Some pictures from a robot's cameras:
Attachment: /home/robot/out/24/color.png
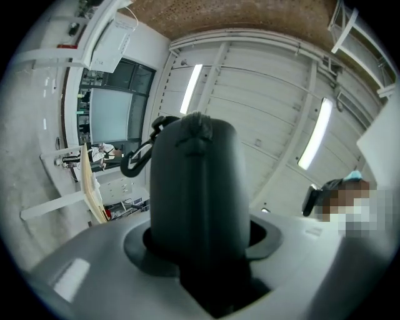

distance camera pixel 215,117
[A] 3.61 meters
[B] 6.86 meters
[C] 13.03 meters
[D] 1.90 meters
D
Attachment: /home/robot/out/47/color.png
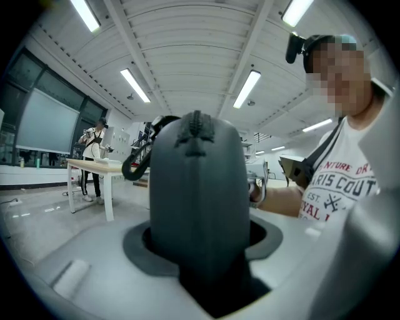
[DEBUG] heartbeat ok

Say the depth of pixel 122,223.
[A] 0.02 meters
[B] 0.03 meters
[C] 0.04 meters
C
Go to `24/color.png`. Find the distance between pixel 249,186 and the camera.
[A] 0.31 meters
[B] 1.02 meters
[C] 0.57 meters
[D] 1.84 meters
D
